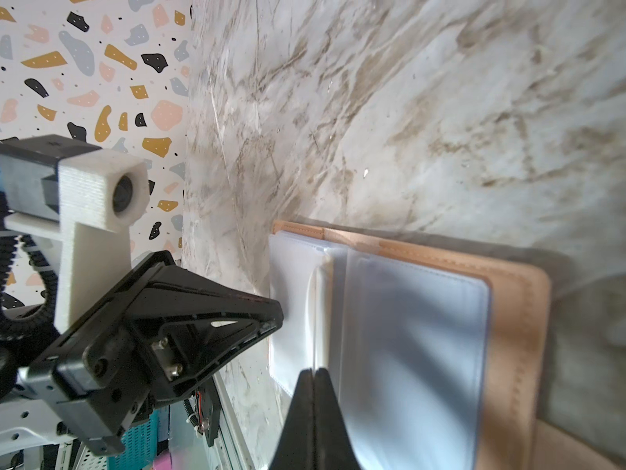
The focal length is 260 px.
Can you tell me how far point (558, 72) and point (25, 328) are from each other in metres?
0.250

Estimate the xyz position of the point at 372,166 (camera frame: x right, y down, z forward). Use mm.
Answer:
(29, -31, 127)

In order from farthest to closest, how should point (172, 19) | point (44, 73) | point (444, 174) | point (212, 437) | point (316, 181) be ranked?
point (172, 19)
point (44, 73)
point (212, 437)
point (316, 181)
point (444, 174)

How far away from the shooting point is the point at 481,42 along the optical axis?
0.285ft

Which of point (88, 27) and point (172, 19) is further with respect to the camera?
point (172, 19)

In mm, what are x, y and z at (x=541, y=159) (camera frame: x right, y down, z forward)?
(65, -20, 75)

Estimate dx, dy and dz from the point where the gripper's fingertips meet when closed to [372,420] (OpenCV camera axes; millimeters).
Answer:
(24, 22, 15)

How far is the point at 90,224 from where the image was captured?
0.116 metres

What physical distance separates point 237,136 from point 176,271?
169mm

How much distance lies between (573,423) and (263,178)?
0.709ft

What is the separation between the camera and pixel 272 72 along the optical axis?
21.2 cm

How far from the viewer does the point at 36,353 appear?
5.60 inches

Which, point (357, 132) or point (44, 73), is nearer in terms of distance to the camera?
point (357, 132)

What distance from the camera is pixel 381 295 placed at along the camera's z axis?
107 millimetres

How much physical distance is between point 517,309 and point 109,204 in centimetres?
15.4

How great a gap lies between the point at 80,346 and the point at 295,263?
0.104 m

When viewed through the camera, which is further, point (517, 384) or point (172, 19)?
point (172, 19)

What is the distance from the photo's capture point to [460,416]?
8.2 centimetres

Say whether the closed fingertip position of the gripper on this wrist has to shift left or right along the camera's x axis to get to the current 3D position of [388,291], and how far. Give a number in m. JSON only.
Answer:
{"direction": "right", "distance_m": 0.029}

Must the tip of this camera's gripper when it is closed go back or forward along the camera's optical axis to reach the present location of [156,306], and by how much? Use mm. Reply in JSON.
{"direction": "forward", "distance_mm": 43}

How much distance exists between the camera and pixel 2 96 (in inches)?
17.23

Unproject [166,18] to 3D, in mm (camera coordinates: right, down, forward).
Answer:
(-286, -394, 510)

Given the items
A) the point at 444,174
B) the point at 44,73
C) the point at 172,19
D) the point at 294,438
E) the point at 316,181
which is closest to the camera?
the point at 294,438

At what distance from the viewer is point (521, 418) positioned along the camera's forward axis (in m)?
0.073

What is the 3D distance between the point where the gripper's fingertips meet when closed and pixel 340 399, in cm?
4.1

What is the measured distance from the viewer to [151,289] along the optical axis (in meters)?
0.147

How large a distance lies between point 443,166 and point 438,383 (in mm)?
71
